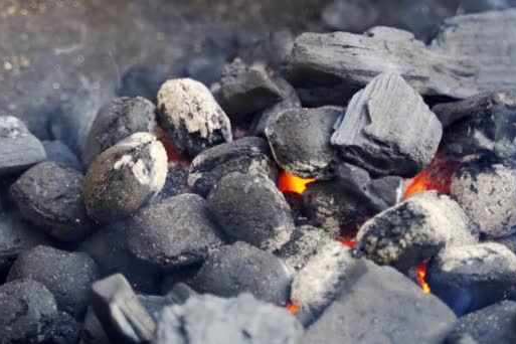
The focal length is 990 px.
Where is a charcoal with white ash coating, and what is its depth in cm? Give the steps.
Pixel: (387, 129)
Opposite edges: (345, 113), (437, 147)
Apparent size = √((437 − 345)² + (147 − 113)²) = 98 px
True size ≈ 5.4 cm
Depth = focal length × true size / apparent size = 990 × 5.4 / 98 = 54.6 cm
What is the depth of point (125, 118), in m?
0.586
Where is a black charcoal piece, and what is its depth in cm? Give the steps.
Pixel: (413, 231)
Opposite edges: (355, 247), (467, 216)
Apparent size = √((467 − 355)² + (247 − 216)²) = 116 px
True size ≈ 5.9 cm
Depth = focal length × true size / apparent size = 990 × 5.9 / 116 = 50.4 cm
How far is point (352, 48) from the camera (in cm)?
60.6
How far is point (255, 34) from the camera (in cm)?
68.0
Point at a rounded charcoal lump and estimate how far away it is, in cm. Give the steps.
Pixel: (173, 231)
Opposite edges: (126, 238), (217, 225)
Apparent size = √((217 − 126)² + (238 − 225)²) = 92 px
True size ≈ 4.9 cm
Depth = focal length × true size / apparent size = 990 × 4.9 / 92 = 52.7 cm
